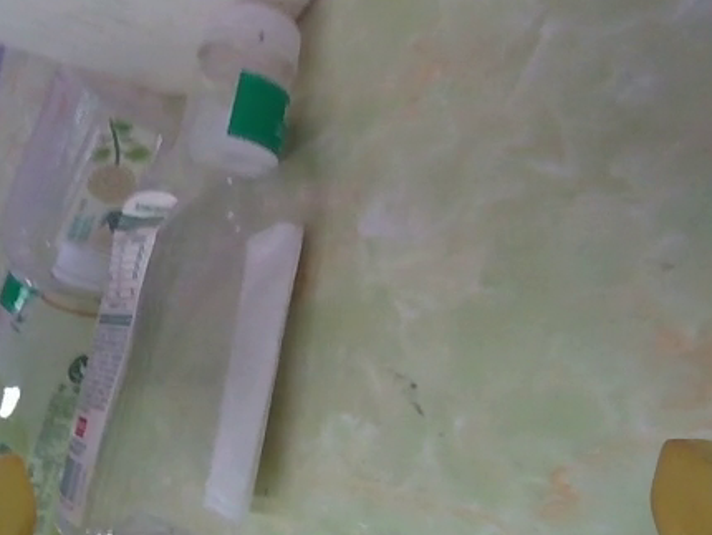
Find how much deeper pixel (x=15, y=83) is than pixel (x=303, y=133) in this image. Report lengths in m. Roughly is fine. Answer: 0.27 m
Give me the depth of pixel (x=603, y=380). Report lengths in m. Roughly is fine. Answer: 0.17 m
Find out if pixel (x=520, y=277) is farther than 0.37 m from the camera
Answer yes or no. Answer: No
